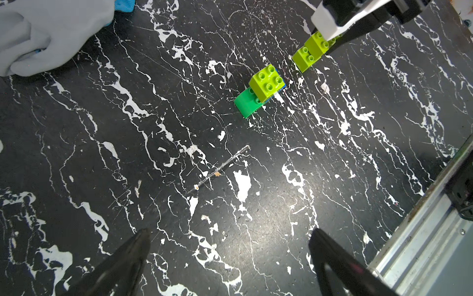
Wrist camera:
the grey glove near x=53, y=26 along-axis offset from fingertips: 176 mm
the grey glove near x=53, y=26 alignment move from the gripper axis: left by 215 mm, then up by 119 mm
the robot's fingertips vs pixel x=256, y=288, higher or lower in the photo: higher
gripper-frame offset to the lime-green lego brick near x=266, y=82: right by 44 mm, then up by 60 mm, then forward by 155 mm
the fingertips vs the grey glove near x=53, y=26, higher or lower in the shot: lower
